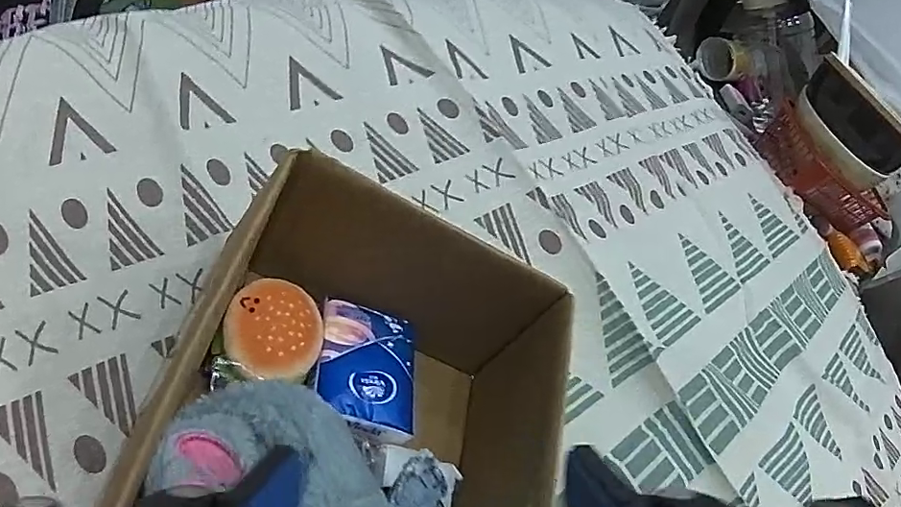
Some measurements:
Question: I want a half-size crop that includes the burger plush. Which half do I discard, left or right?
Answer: right

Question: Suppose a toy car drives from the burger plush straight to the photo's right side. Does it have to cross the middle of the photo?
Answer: yes

